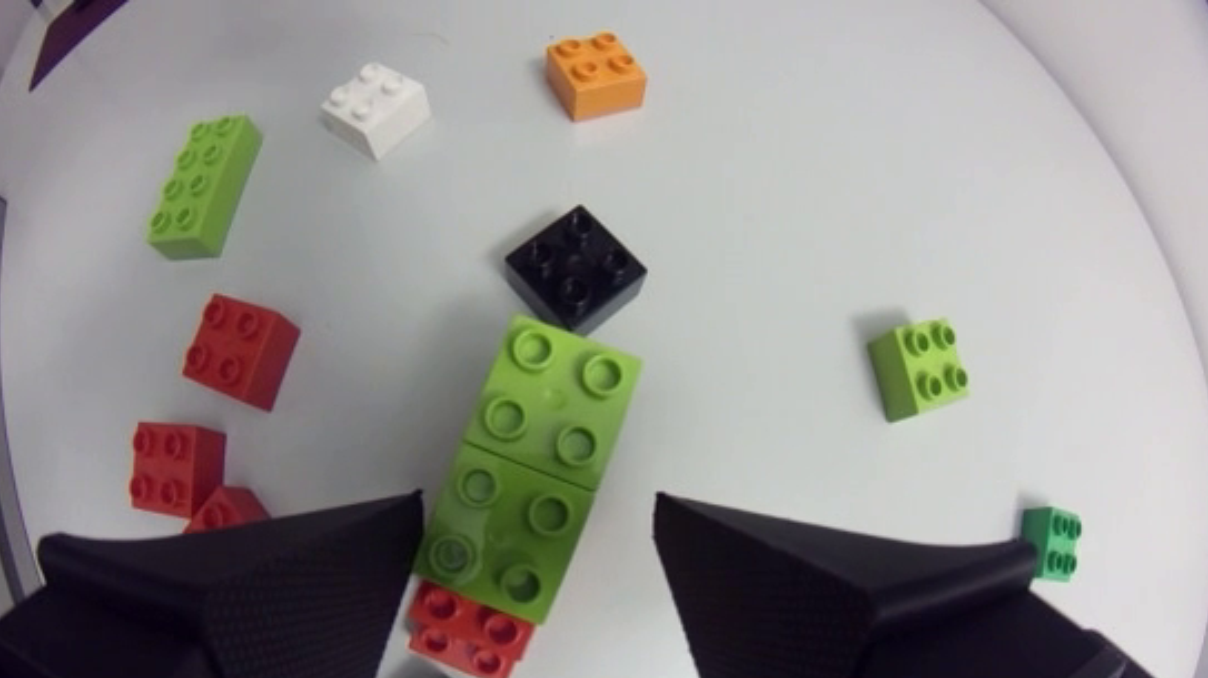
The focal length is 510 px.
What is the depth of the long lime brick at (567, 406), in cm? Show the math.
Real size ≈ 3.0 cm
Endpoints: (488, 377), (619, 426)
Apparent size = √((619 - 488)² + (426 - 377)²) = 140 px
Distance from the camera = focal length · real size / apparent size = 510 · 3.0 / 140 = 10.9 cm
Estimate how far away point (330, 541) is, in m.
0.070
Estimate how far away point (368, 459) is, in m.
0.153
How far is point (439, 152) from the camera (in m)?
0.183
